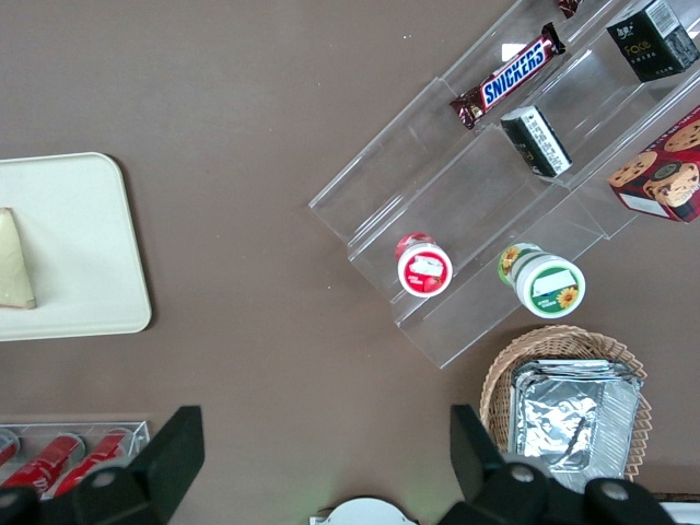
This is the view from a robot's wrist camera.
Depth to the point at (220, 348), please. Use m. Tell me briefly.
Around 0.654 metres.
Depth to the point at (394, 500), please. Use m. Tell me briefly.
Around 0.720 metres.
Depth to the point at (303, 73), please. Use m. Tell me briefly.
Around 0.547 metres.
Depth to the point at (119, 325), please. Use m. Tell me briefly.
Around 0.644 metres.
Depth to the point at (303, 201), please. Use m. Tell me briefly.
Around 0.592 metres.
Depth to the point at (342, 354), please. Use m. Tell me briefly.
Around 0.650 metres.
